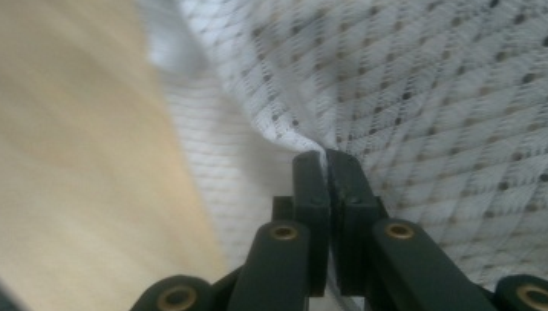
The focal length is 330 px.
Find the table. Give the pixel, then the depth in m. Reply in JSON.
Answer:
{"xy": [66, 138], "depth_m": 0.182}

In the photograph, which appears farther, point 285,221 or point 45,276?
point 45,276

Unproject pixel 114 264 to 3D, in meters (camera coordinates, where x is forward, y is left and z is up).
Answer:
(0.166, 0.078, -0.053)

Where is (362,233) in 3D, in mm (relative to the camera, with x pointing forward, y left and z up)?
(75, -20, -18)

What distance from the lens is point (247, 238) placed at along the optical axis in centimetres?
15.3

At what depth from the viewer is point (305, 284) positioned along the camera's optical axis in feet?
0.183

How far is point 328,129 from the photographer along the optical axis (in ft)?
0.399

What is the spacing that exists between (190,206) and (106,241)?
4.5cm

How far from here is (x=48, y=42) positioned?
0.641ft

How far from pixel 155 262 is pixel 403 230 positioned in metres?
0.133

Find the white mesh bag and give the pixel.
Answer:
[464,86]

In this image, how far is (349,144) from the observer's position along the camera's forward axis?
11.9cm

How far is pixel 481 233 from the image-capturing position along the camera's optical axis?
0.096 metres

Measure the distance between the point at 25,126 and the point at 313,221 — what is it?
18.3cm

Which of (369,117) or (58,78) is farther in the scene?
(58,78)

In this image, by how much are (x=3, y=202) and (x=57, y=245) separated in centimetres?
3.8

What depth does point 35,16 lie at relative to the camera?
20.0 cm

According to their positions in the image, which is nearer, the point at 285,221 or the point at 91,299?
the point at 285,221

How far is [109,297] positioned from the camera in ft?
0.536
